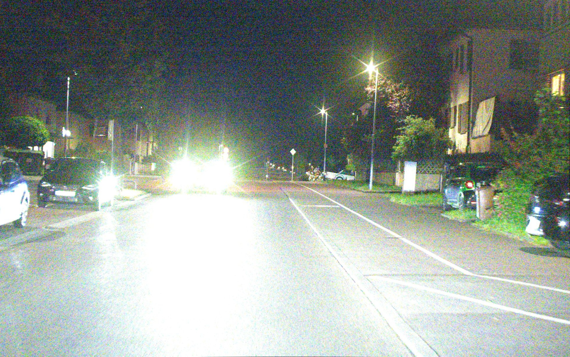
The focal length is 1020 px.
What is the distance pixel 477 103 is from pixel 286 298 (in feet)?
123

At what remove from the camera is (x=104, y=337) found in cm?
862

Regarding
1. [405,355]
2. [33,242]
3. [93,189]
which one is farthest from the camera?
[93,189]

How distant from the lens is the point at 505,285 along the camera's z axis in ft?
40.6

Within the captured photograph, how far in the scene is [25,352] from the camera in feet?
26.1

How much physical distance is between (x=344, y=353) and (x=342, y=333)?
3.35 feet

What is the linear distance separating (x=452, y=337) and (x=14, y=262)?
7.81 meters

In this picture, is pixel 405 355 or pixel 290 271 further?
pixel 290 271

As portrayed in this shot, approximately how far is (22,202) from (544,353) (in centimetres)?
1361

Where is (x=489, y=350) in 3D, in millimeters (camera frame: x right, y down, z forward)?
(1649, 1394, 8135)

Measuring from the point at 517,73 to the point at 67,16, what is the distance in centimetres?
2110

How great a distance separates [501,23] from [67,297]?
126 ft

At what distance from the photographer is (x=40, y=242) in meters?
18.0

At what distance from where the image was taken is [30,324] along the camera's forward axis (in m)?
9.16

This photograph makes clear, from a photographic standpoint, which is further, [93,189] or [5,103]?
[5,103]

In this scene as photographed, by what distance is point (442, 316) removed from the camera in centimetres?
993

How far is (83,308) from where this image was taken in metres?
10.2

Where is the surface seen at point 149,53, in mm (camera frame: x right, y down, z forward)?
(-5083, -4588, 38700)

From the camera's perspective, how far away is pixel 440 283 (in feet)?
41.0

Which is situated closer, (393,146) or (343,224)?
(343,224)

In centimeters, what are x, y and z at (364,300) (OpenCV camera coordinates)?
(90, 137, 1124)

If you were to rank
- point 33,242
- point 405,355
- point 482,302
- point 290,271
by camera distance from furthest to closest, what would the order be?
point 33,242 → point 290,271 → point 482,302 → point 405,355

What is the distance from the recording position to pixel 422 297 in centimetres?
1115
